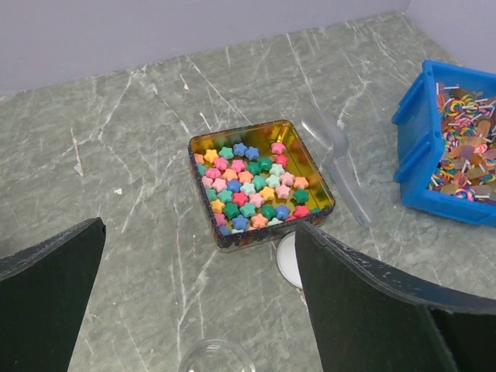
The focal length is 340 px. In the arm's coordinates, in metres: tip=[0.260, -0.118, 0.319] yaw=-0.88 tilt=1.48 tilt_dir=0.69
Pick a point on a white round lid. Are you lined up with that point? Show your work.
White round lid: at (286, 256)
Spot straight below the gripper: (189, 344)
Gap right in the picture ≈ 0.130 m
Gap up in the picture ≈ 0.115 m
Picture right, in the arm's axes = (cos(yaw), sin(yaw)) = (cos(-0.88), sin(-0.88)) = (0.637, -0.771)
Picture up, in the arm's axes = (-sin(yaw), cos(yaw)) = (0.771, 0.637)
Move = gap right · picture right + gap up · picture up = 0.130 · (0.637, -0.771) + 0.115 · (0.771, 0.637) = (0.171, -0.027) m
Target = tip + move = (0.260, -0.118) + (0.171, -0.027) = (0.431, -0.145) m
Length of the move = √(0.171² + (-0.027)²) = 0.173 m
Lined up (within 0.02 m)? 0.173 ≥ 0.02, so no
